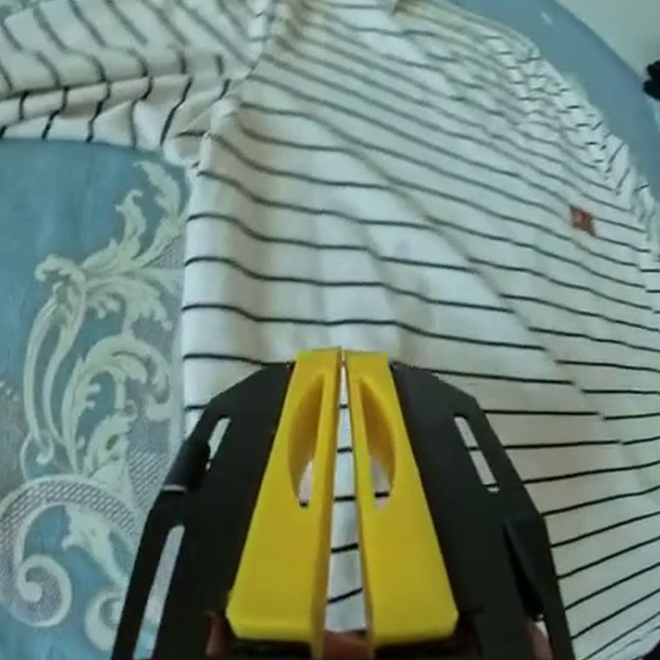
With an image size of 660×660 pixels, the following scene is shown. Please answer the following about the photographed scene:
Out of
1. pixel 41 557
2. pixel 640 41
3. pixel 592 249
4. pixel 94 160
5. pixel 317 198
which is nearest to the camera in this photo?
pixel 41 557

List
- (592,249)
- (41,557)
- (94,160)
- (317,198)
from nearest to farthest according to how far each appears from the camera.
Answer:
(41,557) < (94,160) < (317,198) < (592,249)

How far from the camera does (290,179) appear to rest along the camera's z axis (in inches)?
12.91

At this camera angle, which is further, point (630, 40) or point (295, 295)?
point (630, 40)

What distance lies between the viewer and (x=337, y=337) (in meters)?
0.304

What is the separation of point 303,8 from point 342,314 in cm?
34.8

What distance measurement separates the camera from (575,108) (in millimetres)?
601

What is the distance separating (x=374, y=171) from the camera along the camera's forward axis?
1.209ft

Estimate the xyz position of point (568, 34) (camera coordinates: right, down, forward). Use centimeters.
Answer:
(50.1, -64.8, 75.7)

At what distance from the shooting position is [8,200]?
0.244 metres

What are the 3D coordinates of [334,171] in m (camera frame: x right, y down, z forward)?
(0.003, -0.129, 0.351)

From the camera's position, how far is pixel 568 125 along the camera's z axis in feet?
1.894

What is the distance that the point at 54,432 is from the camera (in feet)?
0.712

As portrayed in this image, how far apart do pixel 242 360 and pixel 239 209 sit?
0.102 meters

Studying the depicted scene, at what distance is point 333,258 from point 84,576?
262 millimetres

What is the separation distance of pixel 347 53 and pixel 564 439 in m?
0.440

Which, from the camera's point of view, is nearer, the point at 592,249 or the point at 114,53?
the point at 114,53

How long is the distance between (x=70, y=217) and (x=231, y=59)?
7.54 inches

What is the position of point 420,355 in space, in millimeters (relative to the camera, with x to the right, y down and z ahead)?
(67, 18, 327)

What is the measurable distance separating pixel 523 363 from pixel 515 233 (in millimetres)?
143

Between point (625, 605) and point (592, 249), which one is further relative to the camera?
point (592, 249)

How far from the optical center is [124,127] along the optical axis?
281mm

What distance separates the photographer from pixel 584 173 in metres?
0.551
